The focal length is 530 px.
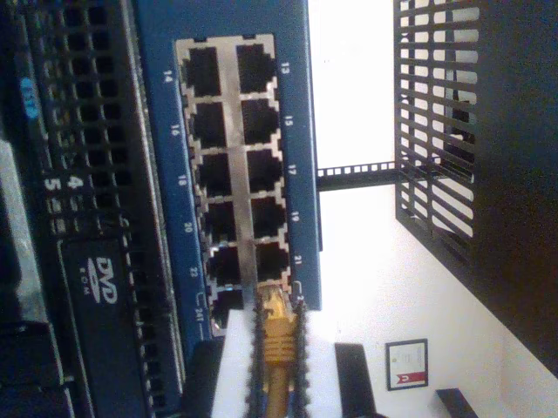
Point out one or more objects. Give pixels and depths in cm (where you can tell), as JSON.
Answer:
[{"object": "black unit marked DVD", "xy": [105, 288], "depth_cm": 14.5}, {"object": "yellow-orange cable", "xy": [276, 357]}, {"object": "blue switch", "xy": [297, 131], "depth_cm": 15.0}]

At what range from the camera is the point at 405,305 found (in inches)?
115.18

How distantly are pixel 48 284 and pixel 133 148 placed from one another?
1.71 inches

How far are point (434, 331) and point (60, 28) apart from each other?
3.061 m

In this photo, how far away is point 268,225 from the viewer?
0.519 ft

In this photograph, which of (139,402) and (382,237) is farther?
(382,237)

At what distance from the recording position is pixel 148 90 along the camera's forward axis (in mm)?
140

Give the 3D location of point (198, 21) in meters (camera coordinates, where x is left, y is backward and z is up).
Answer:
(0.022, -0.137, 0.048)

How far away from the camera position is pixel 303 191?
0.155 metres

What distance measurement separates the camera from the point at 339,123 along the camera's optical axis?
2.636 m

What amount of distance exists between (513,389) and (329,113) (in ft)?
6.236

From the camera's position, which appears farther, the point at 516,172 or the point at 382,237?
the point at 382,237

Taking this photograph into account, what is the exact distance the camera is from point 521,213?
335 millimetres

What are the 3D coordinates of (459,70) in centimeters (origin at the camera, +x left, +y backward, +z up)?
(-12.9, -39.8, 10.2)

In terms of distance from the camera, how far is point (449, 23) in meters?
0.405

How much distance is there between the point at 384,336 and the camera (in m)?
2.952

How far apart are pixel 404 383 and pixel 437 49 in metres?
2.864

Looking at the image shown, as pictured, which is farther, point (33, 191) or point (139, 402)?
point (139, 402)
